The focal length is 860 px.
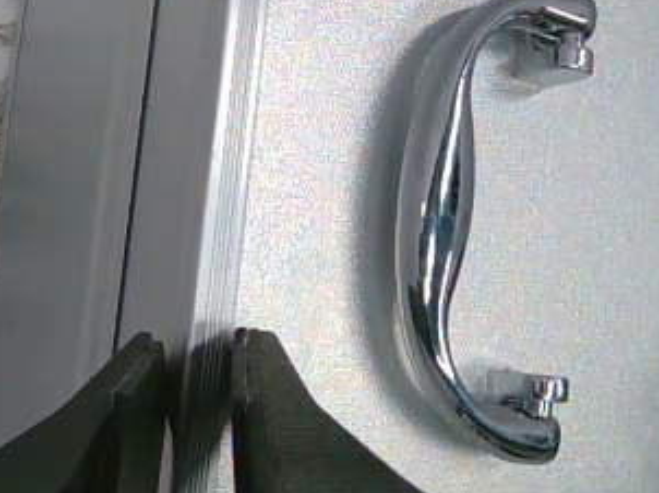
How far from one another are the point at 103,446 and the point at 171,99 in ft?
0.273

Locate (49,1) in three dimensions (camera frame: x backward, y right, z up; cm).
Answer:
(-24.6, -8.3, 7.3)

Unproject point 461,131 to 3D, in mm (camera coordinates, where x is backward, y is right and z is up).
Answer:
(-166, 25, 22)

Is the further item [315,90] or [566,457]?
[566,457]

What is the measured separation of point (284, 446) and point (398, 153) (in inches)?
3.54

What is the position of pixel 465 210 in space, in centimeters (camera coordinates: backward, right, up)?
(-16.8, 2.6, 0.7)

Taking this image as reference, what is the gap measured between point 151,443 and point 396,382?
2.36 inches

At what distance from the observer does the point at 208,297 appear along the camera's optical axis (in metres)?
0.144

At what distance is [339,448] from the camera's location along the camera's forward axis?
0.093 meters

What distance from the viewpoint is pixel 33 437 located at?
0.093m

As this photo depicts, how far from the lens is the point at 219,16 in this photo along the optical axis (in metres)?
0.149

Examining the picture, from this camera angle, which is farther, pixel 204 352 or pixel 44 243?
pixel 44 243

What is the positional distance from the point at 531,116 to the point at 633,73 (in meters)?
0.037

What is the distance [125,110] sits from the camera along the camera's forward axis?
0.176 metres

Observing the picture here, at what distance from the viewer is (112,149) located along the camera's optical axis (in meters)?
0.180

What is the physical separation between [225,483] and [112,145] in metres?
0.077

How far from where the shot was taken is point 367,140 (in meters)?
0.166

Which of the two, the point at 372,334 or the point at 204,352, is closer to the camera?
the point at 204,352

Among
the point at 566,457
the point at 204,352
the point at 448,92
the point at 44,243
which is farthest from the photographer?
the point at 44,243

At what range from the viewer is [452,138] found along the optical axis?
165 millimetres

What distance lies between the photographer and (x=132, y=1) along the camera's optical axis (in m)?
0.180

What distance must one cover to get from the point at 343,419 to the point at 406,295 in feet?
0.086

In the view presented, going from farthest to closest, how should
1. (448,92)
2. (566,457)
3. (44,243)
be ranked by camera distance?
(44,243), (566,457), (448,92)
